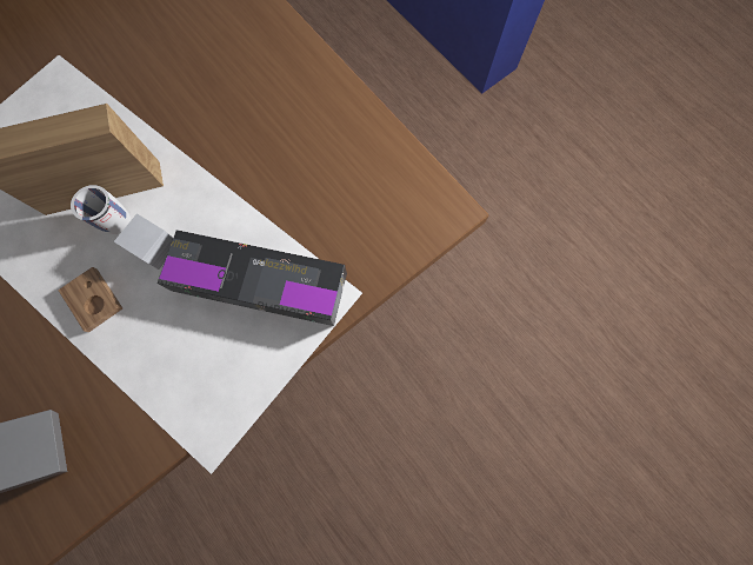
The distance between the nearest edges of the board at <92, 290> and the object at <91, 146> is 0.093m.
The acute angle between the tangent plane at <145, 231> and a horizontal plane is 0 degrees.
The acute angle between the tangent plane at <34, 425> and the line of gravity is 66 degrees.
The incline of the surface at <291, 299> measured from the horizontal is 0 degrees.
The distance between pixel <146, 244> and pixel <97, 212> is 0.102m.
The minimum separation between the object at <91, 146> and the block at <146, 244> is 0.054m.
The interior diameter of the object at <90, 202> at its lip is 0.038m.
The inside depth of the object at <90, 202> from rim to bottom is 0.053m.
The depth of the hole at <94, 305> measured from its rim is 0.007m.
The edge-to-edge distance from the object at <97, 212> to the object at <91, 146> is 0.011m.
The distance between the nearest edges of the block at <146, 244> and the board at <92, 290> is 0.046m.
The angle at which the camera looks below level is 75 degrees.
